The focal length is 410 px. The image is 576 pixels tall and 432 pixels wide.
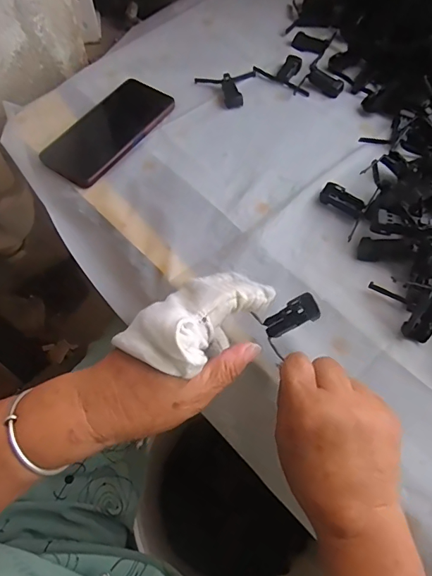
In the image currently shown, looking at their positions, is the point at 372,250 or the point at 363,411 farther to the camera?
the point at 372,250

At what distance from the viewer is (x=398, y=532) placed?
0.823 ft

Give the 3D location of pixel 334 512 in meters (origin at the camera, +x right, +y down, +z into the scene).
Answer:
(0.072, 0.136, 0.251)

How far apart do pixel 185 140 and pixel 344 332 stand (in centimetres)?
28.7

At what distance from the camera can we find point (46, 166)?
0.463m

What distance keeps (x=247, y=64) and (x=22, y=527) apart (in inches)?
23.27

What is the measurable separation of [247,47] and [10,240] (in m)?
0.478

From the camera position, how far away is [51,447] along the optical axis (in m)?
0.249

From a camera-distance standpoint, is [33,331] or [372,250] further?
[33,331]

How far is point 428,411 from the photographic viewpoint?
13.28 inches

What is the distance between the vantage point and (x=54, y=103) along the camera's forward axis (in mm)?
507

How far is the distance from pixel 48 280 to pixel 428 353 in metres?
0.757

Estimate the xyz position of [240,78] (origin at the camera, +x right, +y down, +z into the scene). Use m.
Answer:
(0.031, -0.266, 0.532)

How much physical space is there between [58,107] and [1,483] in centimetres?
42.8

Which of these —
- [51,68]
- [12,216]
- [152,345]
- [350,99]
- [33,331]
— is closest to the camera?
[152,345]

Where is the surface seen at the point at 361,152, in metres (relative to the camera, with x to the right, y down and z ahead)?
(0.161, -0.150, 0.466)

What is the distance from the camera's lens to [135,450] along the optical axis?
1.514 ft

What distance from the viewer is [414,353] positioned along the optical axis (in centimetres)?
36.2

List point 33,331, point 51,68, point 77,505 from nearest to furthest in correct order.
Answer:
point 77,505
point 51,68
point 33,331

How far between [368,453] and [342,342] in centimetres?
12.8

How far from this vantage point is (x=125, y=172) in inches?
18.33

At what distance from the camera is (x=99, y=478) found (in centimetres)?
43.2
